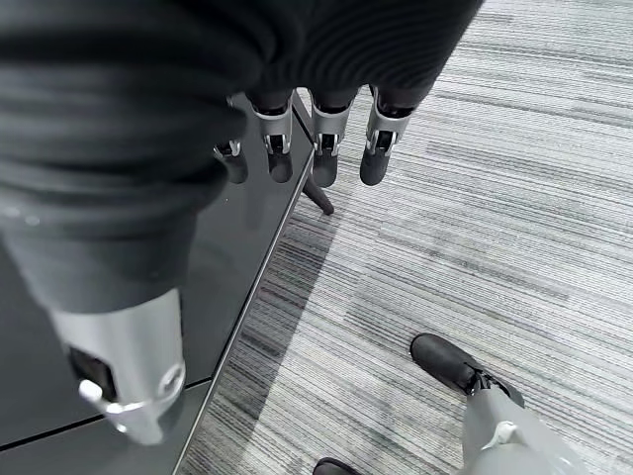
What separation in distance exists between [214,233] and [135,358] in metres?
0.286

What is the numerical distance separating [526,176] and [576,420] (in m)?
0.419

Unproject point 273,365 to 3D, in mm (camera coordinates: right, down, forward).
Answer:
(-60, 243, 671)

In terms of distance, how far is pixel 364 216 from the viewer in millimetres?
674

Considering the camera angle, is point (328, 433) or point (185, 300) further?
point (328, 433)

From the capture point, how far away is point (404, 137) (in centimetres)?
68.4

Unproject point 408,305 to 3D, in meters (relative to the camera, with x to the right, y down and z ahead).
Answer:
(0.208, 0.103, 0.607)

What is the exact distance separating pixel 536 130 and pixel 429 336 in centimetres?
44.5

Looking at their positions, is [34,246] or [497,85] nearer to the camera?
[34,246]

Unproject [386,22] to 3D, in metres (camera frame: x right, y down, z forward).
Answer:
(0.017, -0.047, 0.064)

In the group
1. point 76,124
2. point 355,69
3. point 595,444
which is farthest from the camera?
point 595,444

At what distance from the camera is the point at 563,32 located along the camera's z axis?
620mm

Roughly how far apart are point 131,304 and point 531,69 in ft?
2.748

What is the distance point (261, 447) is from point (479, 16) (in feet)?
3.376

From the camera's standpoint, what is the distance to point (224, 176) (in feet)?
0.245

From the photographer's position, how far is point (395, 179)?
0.670 meters

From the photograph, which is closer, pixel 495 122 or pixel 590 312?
pixel 590 312

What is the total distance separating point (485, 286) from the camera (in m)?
0.572

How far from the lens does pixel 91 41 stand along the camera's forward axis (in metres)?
0.042

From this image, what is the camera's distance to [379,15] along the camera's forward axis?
62mm

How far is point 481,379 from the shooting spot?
504 millimetres

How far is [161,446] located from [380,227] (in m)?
0.524

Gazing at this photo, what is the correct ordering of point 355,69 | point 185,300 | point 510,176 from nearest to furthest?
1. point 355,69
2. point 185,300
3. point 510,176
